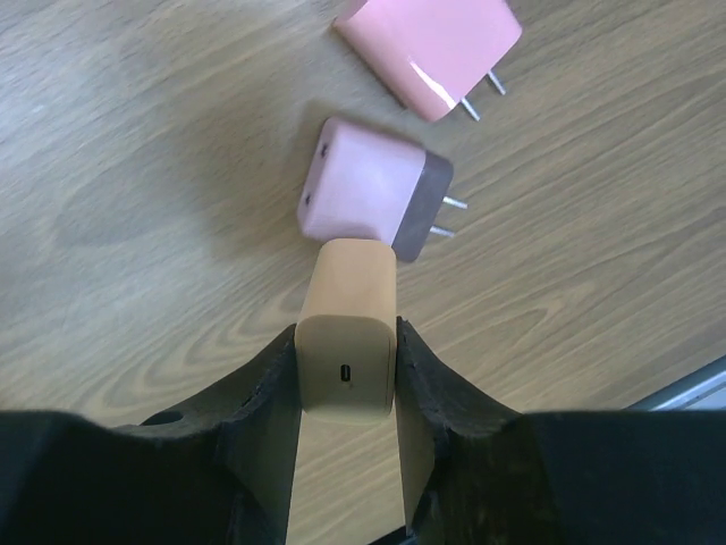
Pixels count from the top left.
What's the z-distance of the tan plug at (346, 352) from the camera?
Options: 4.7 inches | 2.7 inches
4.7 inches
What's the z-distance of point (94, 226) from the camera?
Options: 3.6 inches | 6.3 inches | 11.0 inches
6.3 inches
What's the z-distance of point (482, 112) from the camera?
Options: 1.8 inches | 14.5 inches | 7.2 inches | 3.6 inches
7.2 inches
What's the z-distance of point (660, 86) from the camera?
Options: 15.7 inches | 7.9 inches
7.9 inches
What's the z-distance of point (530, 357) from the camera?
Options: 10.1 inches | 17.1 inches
10.1 inches
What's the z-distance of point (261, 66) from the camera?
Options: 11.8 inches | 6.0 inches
6.0 inches
